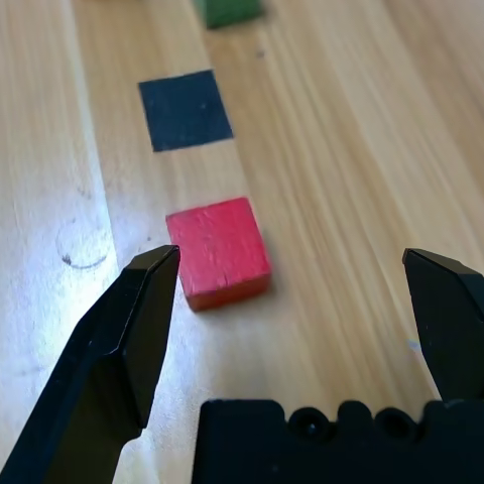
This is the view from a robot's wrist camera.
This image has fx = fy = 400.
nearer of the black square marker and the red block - the red block
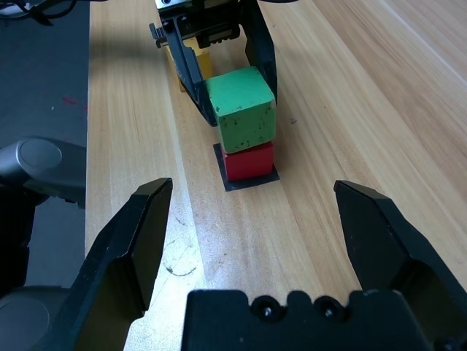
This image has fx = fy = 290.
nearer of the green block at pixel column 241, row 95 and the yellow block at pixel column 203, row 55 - the green block
